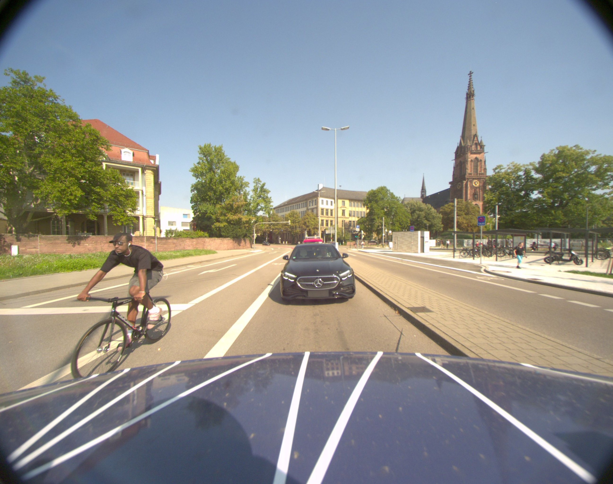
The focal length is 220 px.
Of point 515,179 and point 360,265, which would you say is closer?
point 360,265

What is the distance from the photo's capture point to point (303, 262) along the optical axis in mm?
7660

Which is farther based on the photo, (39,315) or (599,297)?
(599,297)

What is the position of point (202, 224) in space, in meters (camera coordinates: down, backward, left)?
(-5.34, -58.73, 28.61)

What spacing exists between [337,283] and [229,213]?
150ft

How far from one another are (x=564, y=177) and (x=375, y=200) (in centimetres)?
4239

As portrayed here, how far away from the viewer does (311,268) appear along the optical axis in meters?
5.68

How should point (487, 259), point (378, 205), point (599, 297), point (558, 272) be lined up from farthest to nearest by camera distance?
1. point (378, 205)
2. point (487, 259)
3. point (558, 272)
4. point (599, 297)

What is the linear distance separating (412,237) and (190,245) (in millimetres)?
32219

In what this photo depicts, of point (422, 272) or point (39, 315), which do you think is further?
point (422, 272)

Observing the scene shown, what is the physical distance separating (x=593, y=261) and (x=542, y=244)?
25.2 metres

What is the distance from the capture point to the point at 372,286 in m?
7.16

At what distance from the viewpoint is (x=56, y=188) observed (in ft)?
70.0

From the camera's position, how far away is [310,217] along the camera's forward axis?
78.6m

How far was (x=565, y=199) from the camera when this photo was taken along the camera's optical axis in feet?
137

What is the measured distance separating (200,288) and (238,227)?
35.1 meters

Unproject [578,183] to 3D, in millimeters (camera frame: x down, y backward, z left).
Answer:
(-11880, -42393, -53277)

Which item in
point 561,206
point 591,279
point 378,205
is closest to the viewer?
point 591,279

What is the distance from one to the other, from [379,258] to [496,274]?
10.1 metres

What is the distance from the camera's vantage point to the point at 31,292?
7.48 meters

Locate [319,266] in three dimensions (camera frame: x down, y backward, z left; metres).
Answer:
(0.61, -5.93, -0.32)

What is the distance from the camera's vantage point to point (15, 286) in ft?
27.1

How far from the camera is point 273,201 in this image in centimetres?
4724
